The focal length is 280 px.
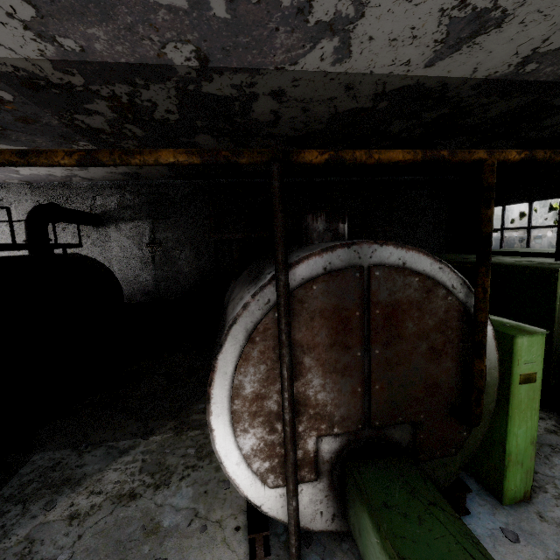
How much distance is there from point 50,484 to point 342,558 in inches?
185

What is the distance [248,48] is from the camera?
4559 mm

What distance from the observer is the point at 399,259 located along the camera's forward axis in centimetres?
314

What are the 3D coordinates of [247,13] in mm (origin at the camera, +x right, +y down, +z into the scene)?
(-452, -3674, 3861)

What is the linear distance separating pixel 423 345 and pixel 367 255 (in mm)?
1290

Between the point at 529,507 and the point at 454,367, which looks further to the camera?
the point at 529,507

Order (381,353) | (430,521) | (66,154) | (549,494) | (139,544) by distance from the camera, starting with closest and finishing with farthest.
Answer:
(66,154), (430,521), (381,353), (139,544), (549,494)

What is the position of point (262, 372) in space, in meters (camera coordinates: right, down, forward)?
(-0.19, 0.99, 3.02)

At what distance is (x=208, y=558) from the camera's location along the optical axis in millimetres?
3408

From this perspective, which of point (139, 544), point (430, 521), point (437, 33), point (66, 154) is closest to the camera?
point (66, 154)

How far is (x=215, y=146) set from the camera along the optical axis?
9047 mm

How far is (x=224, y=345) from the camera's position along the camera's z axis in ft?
9.70

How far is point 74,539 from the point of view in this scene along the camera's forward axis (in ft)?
12.2

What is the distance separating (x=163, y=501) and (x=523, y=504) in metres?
5.15

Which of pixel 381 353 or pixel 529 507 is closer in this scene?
pixel 381 353

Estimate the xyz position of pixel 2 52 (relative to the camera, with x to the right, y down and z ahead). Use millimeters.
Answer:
(-4333, -3555, 4367)

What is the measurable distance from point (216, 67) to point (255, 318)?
15.6 ft

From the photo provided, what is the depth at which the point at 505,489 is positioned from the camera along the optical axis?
3.85 metres

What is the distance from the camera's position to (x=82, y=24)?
12.9ft

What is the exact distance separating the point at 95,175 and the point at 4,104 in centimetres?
629

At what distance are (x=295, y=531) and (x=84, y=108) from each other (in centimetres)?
846

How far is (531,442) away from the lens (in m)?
3.82

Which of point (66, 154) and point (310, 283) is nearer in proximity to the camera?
point (66, 154)
